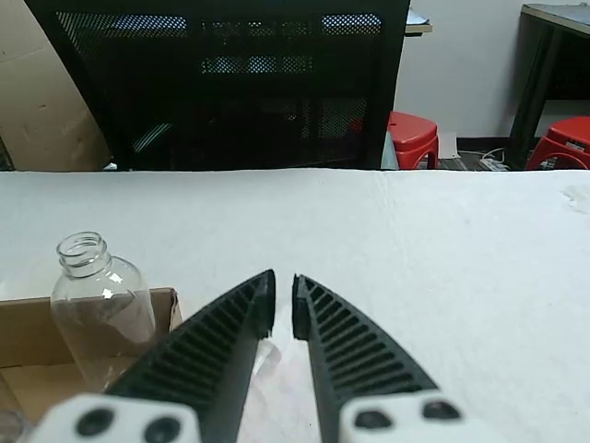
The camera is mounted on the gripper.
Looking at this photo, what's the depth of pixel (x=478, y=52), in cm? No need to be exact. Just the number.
206
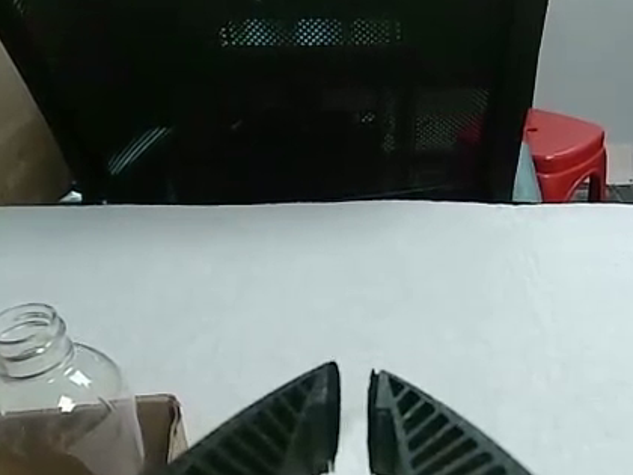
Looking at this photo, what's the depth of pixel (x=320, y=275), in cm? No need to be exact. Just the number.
41
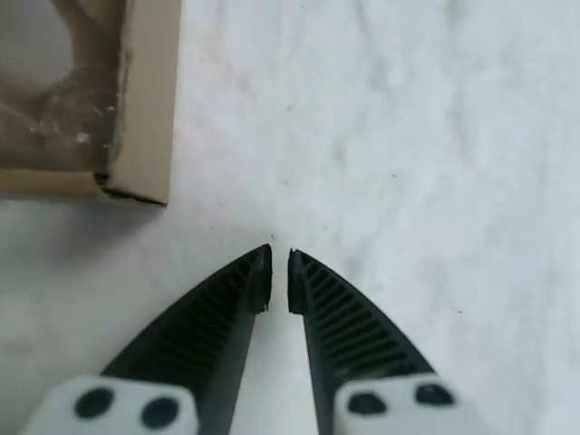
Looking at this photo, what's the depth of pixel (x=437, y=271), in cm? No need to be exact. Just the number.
19
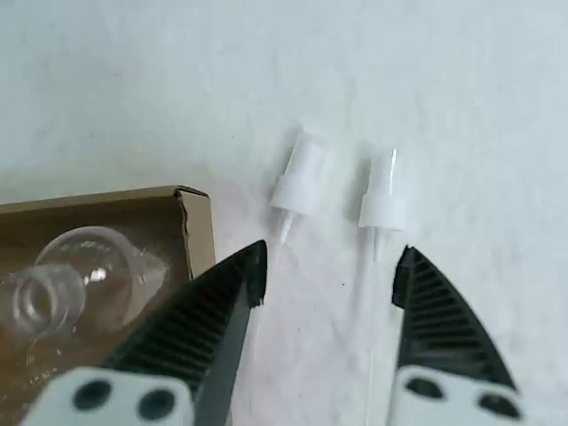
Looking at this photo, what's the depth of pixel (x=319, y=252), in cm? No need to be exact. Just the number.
23
